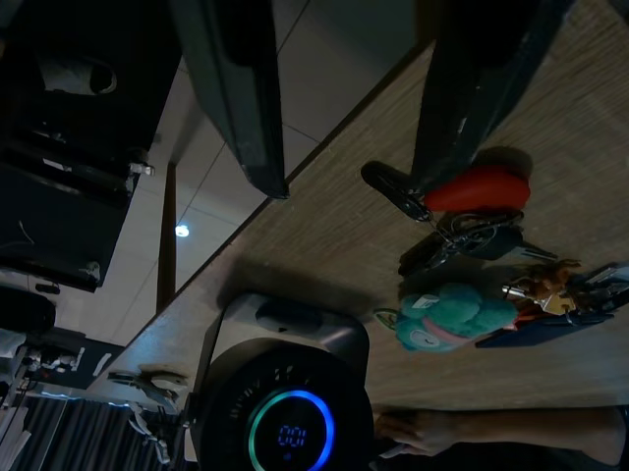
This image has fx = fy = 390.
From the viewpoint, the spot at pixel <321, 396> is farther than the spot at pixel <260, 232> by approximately 40 mm.
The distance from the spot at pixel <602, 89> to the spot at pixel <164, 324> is 408 mm.
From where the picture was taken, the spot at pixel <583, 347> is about 420 mm away.
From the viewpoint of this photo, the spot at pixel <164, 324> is 418 mm away.
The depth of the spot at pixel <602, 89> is 157 mm.
